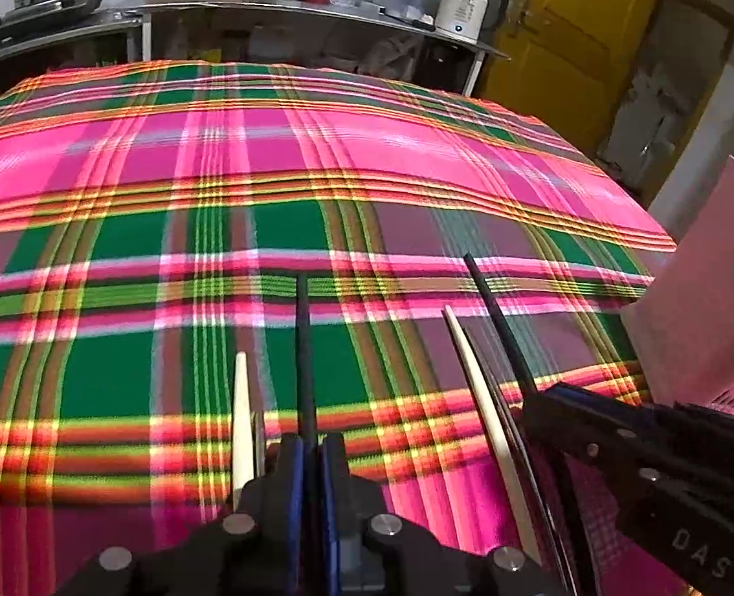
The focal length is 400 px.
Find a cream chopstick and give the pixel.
(242, 417)
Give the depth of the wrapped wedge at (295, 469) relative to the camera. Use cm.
wrapped wedge not found
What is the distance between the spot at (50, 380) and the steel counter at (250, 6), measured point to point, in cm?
106.1 centimetres
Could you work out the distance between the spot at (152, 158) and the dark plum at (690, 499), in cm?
no dark plum visible
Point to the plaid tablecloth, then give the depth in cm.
(121, 287), 14.1 centimetres
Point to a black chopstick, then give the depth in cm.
(303, 352), 14.5 centimetres
